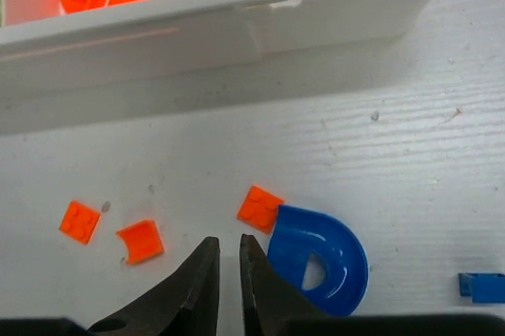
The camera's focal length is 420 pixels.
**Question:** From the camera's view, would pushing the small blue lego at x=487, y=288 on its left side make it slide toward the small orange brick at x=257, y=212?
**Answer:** no

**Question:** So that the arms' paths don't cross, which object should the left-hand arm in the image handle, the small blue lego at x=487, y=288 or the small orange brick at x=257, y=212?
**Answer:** the small orange brick

